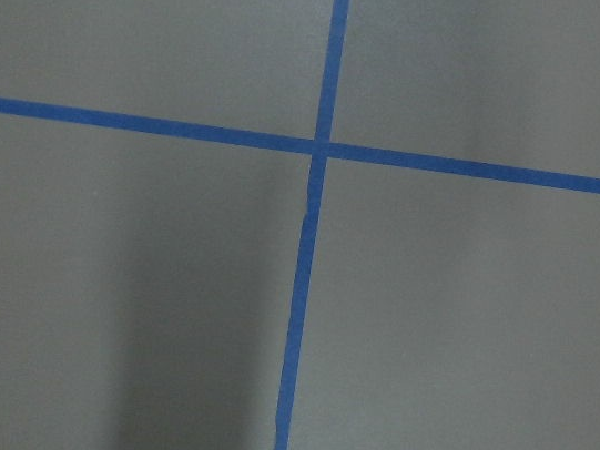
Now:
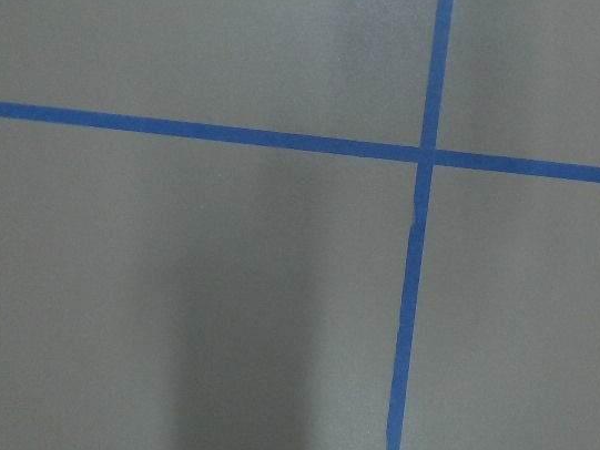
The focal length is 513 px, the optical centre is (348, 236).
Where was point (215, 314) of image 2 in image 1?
[105, 302]
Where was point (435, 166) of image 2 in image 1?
[329, 159]
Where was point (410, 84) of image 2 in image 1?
[305, 77]
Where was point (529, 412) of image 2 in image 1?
[417, 401]
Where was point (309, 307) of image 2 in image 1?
[201, 296]
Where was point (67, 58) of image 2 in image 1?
out of view
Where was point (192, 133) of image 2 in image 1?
[85, 120]
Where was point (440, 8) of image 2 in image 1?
[336, 3]
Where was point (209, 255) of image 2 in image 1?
[100, 243]
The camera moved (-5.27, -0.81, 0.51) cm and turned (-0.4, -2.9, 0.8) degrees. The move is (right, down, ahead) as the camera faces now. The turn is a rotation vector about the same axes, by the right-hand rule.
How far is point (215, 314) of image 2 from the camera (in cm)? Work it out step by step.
Match in image 1: (105, 302)
Lens distortion: small
With the camera's turn undone = (105, 302) rotated by (0.4, 2.9, -0.8) degrees = (137, 300)
Shift in x = 137 - 215 = -78 px
Pixels from centre = 137 - 348 = -211 px
Depth = (focal length * move right - pixels from centre * move ahead) / shift = (513 * (-5.27) - (-211) * 0.51) / (-78) = (-2703.51 - (-107.61)) / (-78) = -2595.9 / (-78) = 33.3 cm
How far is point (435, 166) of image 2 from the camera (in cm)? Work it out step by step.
Match in image 1: (329, 159)
Lens distortion: small
With the camera's turn undone = (329, 159) rotated by (0.4, 2.9, -0.8) degrees = (354, 155)
Shift in x = 354 - 435 = -81 px
Pixels from centre = 354 - 348 = 6 px
Depth = (focal length * move right - pixels from centre * move ahead) / shift = (513 * (-5.27) - 6 * 0.51) / (-81) = (-2703.51 - 3.06) / (-81) = -2706.57 / (-81) = 33.4 cm
